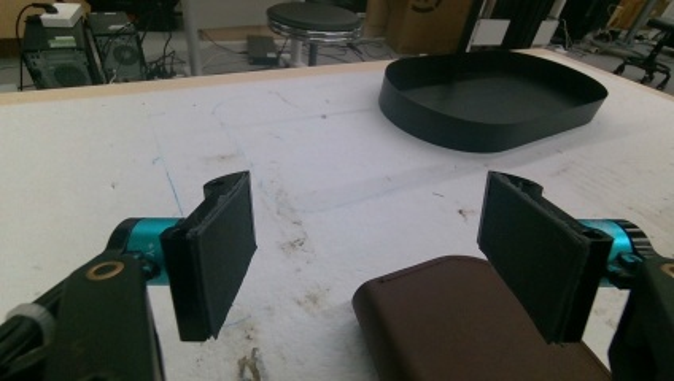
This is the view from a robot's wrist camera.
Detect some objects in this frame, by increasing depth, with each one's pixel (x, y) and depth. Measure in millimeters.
brown leather case: [442, 318]; 143 mm
black oval tray: [488, 100]; 409 mm
black round stool: [313, 24]; 1020 mm
black computer tower: [54, 57]; 1085 mm
black computer tower: [116, 40]; 1302 mm
cardboard box: [414, 26]; 2483 mm

